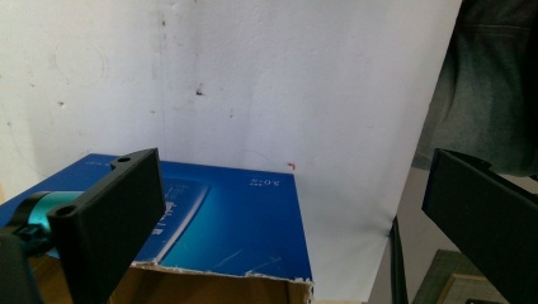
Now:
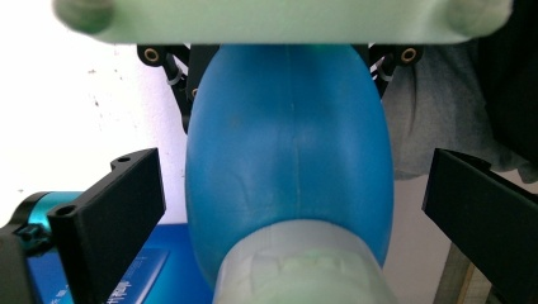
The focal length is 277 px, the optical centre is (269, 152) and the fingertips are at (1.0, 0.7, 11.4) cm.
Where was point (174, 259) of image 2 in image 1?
[216, 192]
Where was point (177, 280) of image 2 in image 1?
[222, 209]
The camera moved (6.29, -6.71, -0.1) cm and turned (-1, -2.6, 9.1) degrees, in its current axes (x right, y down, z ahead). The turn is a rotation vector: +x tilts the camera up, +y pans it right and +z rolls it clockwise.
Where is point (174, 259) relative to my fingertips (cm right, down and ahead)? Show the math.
Same point in image 1: (216, 192)
Lens distortion: small
With the camera's turn undone = (216, 192) rotated by (1, 2.6, -9.1) degrees = (236, 194)
Shift in y = 194 - 259 = -65 px
Pixels from centre = 194 - 152 = 42 px
Depth = (focal length * move down - pixels from centre * move ahead) / shift = (277 * (-6.71) - 42 * (-0.1)) / (-65) = (-1858.67 - (-4.2)) / (-65) = -1854.47 / (-65) = 28.5 cm
Right of the camera: about -9.9 cm
Down from the camera: about 11.2 cm
From the fingertips = (right, down, depth) - fingertips = (-9.9, 11.2, 28.5) - (1.0, 0.7, 11.4) = (-10.9, 10.5, 17.1) cm
Between the fingers? no
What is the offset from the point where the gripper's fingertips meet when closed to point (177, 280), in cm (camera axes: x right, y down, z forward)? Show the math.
Same point in image 1: (222, 209)
Lens distortion: small
With the camera's turn undone = (222, 209) rotated by (1, 2.6, -9.1) degrees = (244, 209)
Shift in y = 209 - 280 = -71 px
Pixels from centre = 209 - 152 = 57 px
Depth = (focal length * move down - pixels from centre * move ahead) / shift = (277 * (-6.71) - 57 * (-0.1)) / (-71) = (-1858.67 - (-5.7)) / (-71) = -1852.97 / (-71) = 26.1 cm
Right of the camera: about -8.8 cm
Down from the camera: about 12.3 cm
From the fingertips = (right, down, depth) - fingertips = (-8.8, 12.3, 26.1) - (1.0, 0.7, 11.4) = (-9.8, 11.6, 14.7) cm
Between the fingers? no
